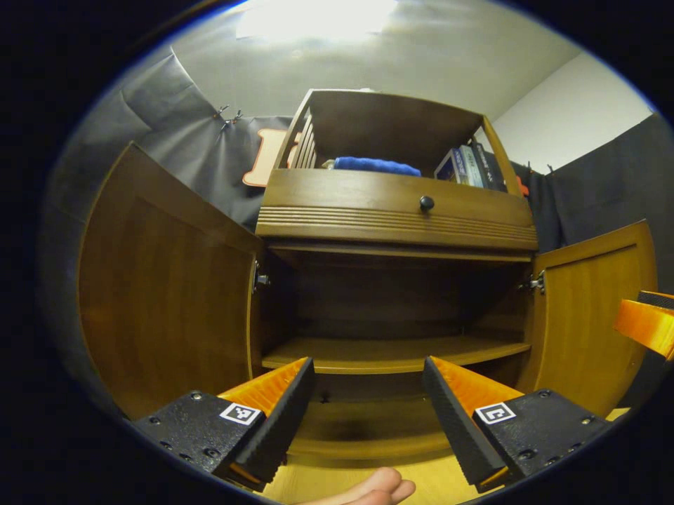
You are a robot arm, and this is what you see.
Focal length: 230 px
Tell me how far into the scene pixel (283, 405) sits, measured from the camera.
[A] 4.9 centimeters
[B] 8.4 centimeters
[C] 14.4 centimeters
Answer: [B]
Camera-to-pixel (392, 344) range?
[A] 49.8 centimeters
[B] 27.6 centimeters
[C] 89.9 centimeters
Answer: [A]
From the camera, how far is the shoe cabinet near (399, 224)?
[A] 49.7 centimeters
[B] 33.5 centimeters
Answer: [B]
